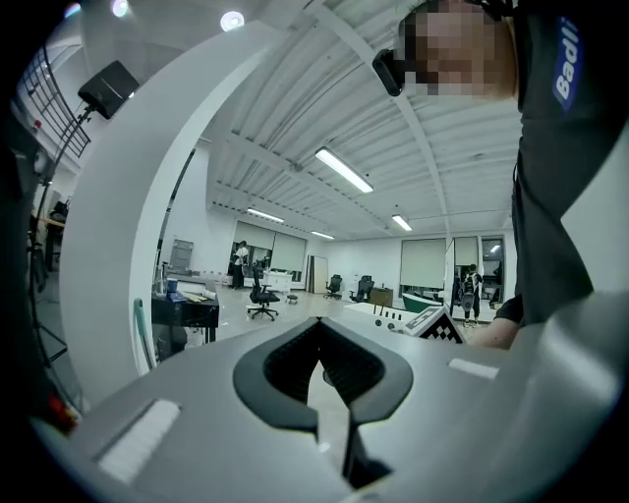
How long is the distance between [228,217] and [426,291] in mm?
7149

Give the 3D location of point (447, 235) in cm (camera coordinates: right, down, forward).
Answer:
(416.2, -32.6, 376.8)

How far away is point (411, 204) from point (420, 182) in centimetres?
93.3

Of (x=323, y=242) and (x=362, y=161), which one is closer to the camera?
(x=362, y=161)

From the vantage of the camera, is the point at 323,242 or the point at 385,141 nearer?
the point at 385,141

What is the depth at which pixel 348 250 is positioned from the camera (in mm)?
5376

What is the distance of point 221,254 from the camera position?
4.636m

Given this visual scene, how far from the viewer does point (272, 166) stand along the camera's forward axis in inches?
85.71

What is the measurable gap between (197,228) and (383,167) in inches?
219.47

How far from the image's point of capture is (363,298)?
3.911 meters

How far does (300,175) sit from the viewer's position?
2.458 m

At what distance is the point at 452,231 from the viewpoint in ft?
12.057

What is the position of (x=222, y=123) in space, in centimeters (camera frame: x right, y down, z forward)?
(-113.5, -148.4, 129.4)

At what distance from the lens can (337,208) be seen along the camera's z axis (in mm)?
3894

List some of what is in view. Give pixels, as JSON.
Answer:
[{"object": "mop handle", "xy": [143, 335]}]

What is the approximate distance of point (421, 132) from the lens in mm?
1234

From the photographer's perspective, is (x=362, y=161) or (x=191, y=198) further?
(x=191, y=198)

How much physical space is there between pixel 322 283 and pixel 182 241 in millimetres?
5126
